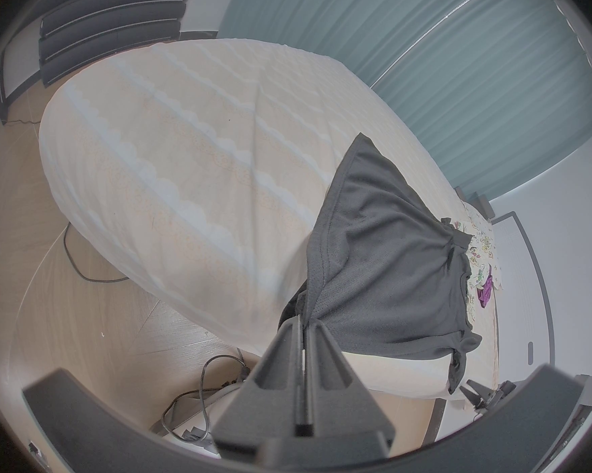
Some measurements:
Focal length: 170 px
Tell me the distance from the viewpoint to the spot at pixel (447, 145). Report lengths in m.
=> 1.137
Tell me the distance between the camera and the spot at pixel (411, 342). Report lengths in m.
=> 0.184
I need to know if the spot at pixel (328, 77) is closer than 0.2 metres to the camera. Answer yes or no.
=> No.
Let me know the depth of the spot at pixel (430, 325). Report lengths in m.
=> 0.216
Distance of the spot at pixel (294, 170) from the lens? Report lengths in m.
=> 0.192
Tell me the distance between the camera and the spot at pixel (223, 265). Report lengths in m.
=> 0.127
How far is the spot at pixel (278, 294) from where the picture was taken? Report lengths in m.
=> 0.138
